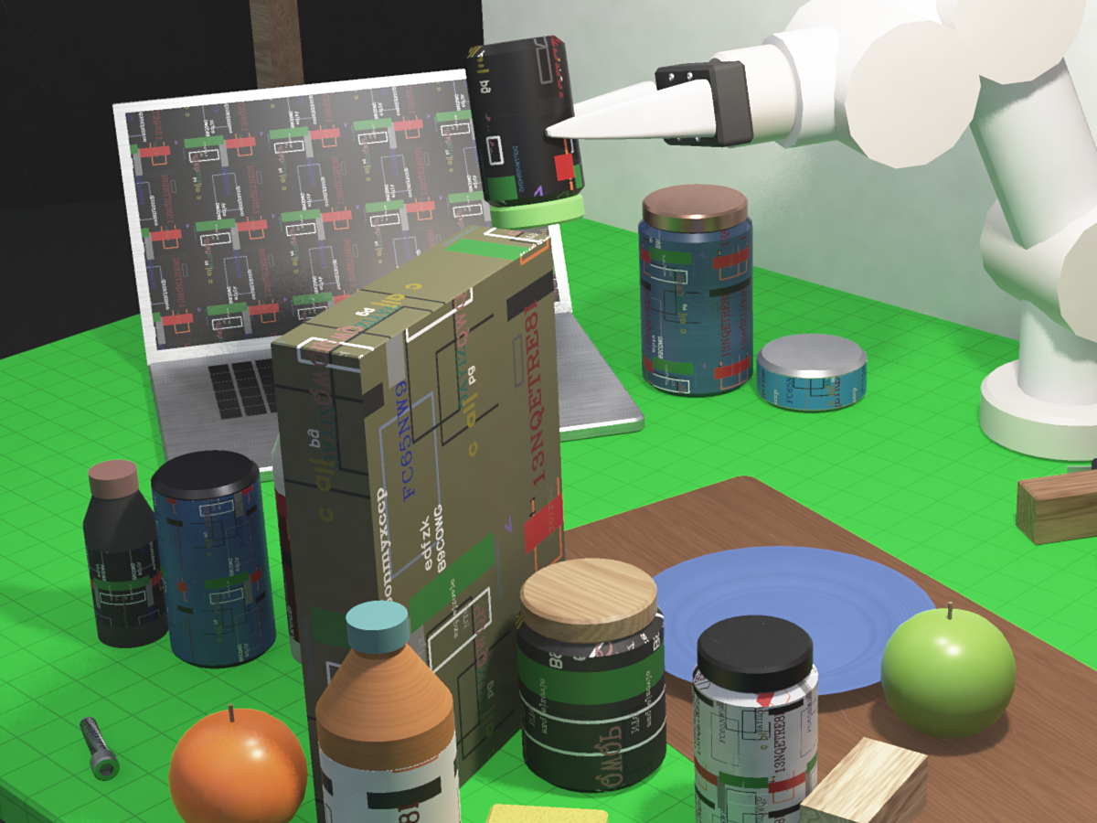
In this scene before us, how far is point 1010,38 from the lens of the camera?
1.450 meters

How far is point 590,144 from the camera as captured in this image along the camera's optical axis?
211.1cm

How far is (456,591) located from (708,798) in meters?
0.174

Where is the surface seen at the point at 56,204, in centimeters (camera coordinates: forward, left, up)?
(461.2, 102.1, 42.9)

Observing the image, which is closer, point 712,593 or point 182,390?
point 712,593

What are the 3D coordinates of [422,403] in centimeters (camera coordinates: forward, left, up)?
(113.4, 6.4, 0.4)

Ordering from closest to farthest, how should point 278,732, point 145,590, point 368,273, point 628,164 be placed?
point 278,732 → point 145,590 → point 368,273 → point 628,164

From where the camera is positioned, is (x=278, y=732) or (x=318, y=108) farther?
(x=318, y=108)

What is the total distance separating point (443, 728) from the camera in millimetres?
1087

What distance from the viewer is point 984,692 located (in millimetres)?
1228

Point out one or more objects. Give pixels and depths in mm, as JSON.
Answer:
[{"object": "can", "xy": [812, 373], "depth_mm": 1680}, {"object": "bolt", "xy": [99, 751], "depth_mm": 1261}]

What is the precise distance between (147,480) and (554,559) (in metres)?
0.451

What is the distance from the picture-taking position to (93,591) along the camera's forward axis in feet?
4.581

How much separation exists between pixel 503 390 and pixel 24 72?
3.512 metres

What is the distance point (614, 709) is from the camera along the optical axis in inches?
47.32

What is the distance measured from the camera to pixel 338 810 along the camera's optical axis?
3.595 feet

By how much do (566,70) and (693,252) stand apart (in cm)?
31.0

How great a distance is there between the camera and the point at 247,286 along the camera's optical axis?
6.025 feet
